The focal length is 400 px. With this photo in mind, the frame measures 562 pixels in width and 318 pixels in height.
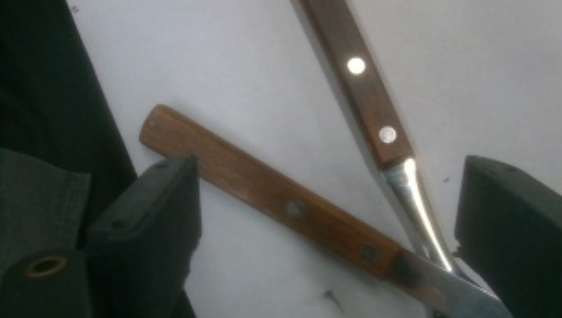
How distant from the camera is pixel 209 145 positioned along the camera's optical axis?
0.467 ft

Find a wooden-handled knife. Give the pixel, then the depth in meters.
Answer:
(288, 207), 0.137 meters

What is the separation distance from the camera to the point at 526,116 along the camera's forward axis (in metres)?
0.143

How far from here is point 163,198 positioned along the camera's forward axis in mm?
79

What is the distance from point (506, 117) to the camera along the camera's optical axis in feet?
0.471

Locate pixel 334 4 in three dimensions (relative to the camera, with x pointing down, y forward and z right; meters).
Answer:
(-0.057, 0.146, 0.020)

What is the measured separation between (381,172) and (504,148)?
4.6cm

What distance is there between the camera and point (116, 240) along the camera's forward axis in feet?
0.214

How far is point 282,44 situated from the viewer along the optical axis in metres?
0.154

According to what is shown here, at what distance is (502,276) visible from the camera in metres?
0.083

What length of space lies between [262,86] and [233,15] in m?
0.032

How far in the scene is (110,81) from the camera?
0.517 ft

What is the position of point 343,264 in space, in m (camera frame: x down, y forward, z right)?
(0.038, 0.143, 0.022)

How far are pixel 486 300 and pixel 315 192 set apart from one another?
6.7 cm

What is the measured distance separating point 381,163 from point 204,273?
0.247 ft

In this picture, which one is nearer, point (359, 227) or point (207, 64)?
point (359, 227)
